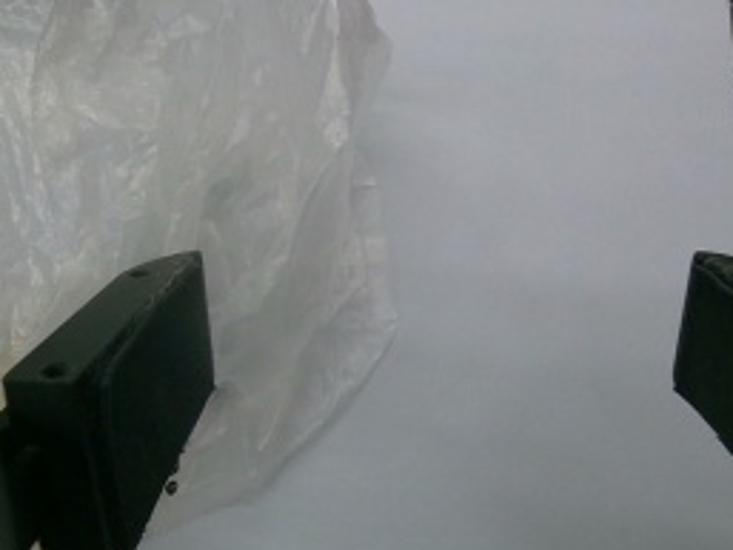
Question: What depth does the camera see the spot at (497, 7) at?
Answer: 292 mm

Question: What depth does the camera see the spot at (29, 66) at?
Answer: 164 mm

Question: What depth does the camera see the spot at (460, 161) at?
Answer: 227 mm

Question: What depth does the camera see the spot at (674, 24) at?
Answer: 256 mm

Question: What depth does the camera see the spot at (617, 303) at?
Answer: 176 mm

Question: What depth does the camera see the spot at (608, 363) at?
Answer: 165 mm

